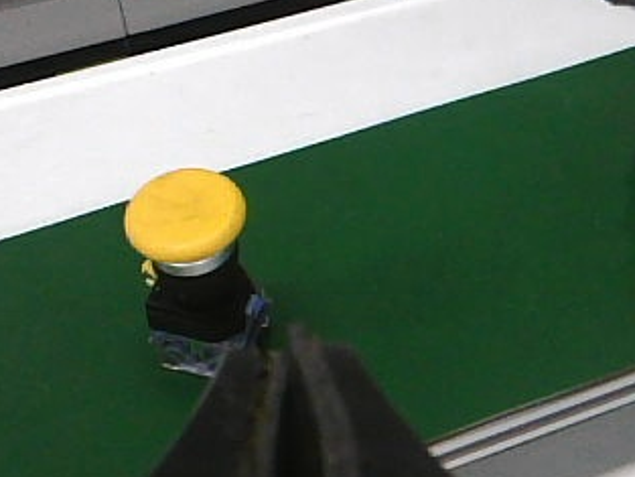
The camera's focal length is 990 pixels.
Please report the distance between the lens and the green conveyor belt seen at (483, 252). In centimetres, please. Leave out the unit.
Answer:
38.3
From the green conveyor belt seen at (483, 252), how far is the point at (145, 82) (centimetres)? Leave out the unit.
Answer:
26.1
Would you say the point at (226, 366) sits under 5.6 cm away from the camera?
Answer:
No.
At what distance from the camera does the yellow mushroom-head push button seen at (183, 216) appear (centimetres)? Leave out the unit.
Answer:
31.1
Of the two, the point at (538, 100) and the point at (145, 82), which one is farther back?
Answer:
point at (145, 82)
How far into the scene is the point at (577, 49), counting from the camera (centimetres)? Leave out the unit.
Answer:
56.5
